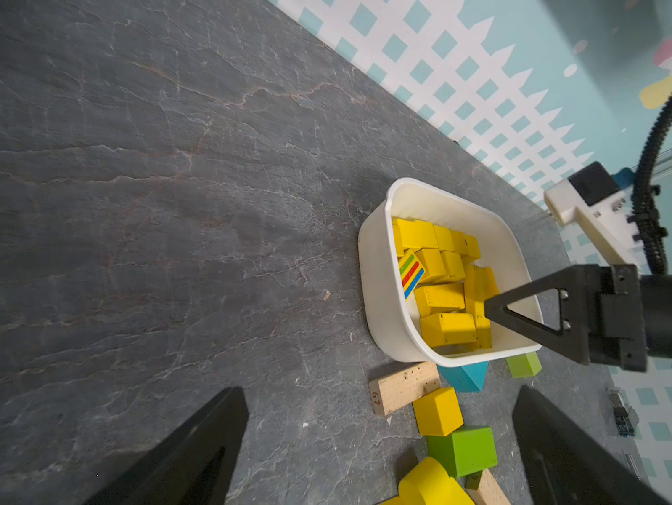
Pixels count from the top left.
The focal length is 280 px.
**Suppose you stand behind the camera facing the same way. Which shoulder, left or right, is the small yellow block near (439, 418) farther from?
A: right B: left**
B

**Which gripper side, left or right, should face the small yellow block near (439, 418) for a sideways push, as the camera sees it?
A: right B: left**
A

